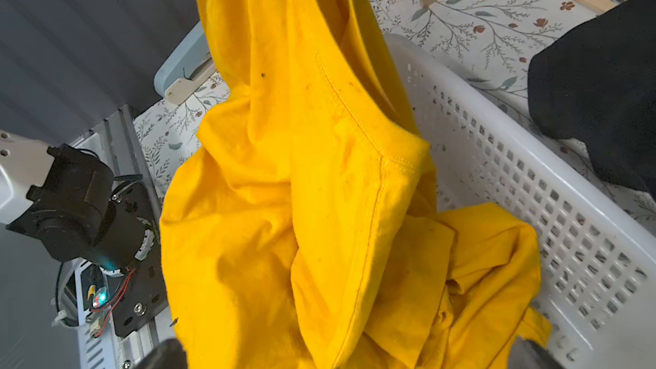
- fingertip-to-mustard-yellow cloth t-shirt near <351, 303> distance (cm): 10.0
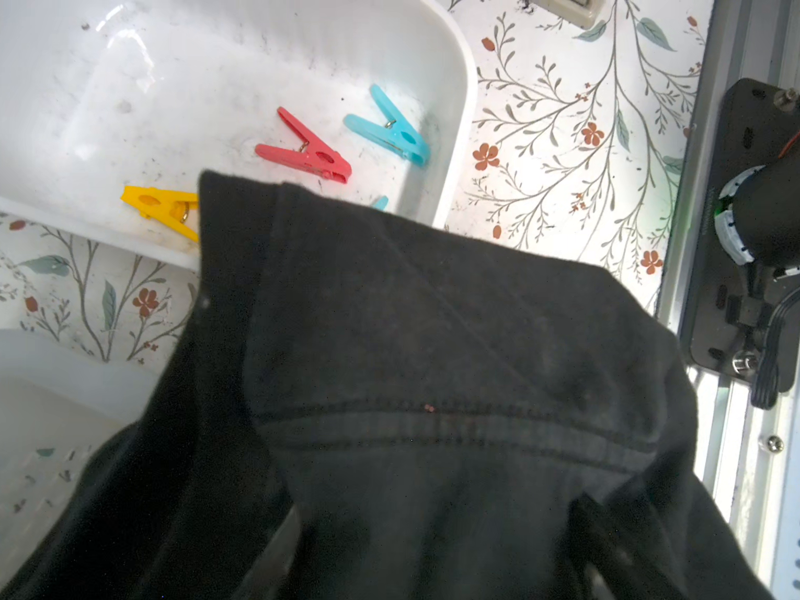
- fingertip-to-white tub near <89, 96> distance (cm): 29.4
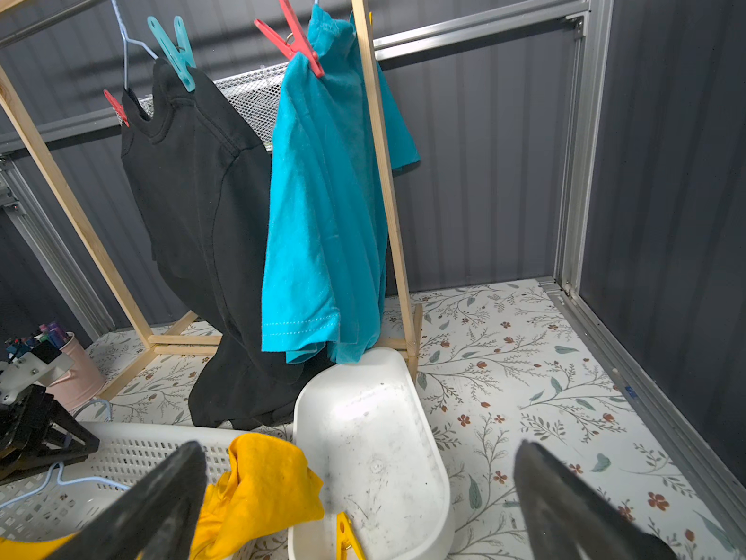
- fingertip-to-teal clothespin near <180, 57> distance (cm): 36.4
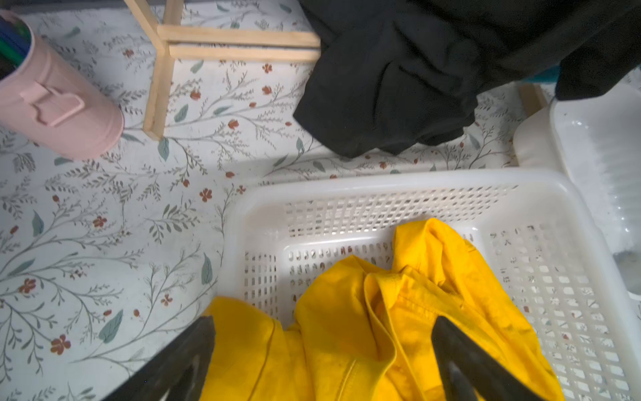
- fingertip-to-mustard-yellow cloth t-shirt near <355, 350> distance (cm): 12.4
